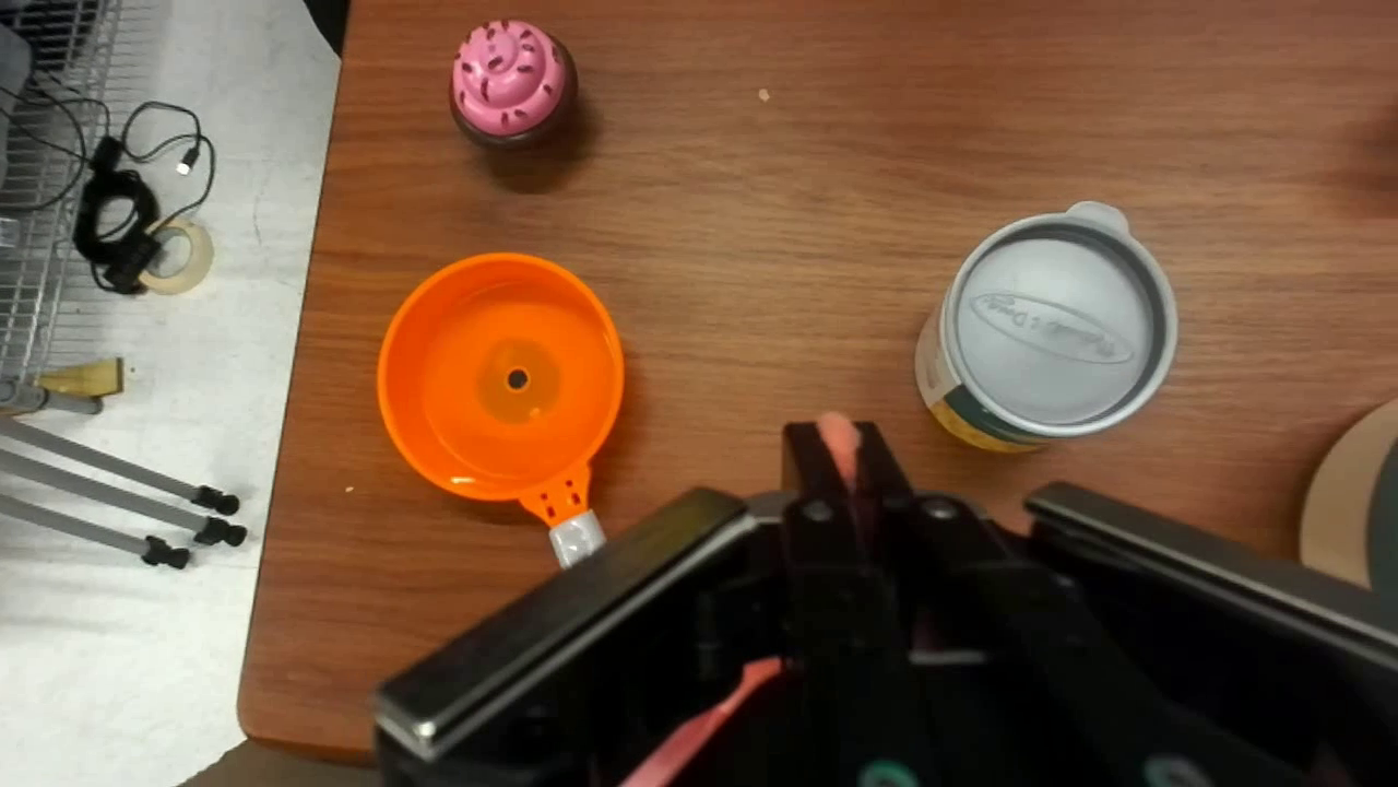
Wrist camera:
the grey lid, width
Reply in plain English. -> The grey lid is roughly 66 millimetres across.
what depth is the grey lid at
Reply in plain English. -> From the lens, the grey lid is about 243 millimetres away.
